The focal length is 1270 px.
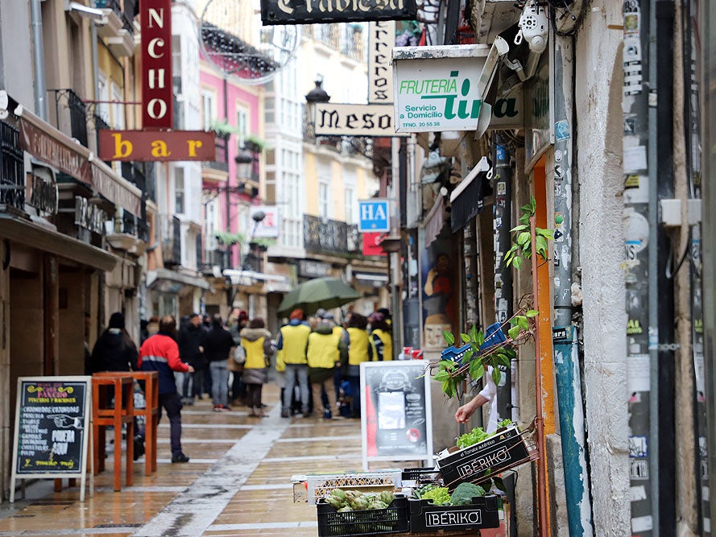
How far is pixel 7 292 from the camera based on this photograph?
1343 cm

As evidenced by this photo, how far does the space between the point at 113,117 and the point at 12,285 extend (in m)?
9.85

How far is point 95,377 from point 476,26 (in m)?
5.92

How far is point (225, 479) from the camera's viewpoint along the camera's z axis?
46.3 ft

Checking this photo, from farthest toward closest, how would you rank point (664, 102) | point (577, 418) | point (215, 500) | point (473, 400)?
point (215, 500) → point (473, 400) → point (577, 418) → point (664, 102)

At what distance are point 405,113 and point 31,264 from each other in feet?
23.5

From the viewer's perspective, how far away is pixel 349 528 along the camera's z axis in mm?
6981

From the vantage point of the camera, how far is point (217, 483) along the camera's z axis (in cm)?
1374

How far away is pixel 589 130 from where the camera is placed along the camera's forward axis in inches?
261

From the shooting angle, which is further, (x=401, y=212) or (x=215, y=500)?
(x=401, y=212)

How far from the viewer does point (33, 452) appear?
12.5m

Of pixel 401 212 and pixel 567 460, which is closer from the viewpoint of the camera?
pixel 567 460

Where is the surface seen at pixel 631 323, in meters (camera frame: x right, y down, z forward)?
(1.24, 0.25, 5.74)

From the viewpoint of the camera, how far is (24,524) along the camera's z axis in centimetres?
1128

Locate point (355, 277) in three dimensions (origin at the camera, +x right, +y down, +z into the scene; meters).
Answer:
(-0.12, 0.45, 64.38)

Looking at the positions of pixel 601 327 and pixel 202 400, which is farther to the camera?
pixel 202 400

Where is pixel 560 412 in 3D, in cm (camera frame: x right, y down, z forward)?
(116, 83, 728)

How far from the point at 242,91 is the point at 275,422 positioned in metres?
33.0

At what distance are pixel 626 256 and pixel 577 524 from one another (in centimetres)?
187

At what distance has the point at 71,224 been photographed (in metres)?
18.9

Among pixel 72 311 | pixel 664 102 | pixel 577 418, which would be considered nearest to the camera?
pixel 664 102

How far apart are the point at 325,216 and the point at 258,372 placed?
39.8m

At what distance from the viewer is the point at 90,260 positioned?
53.2ft
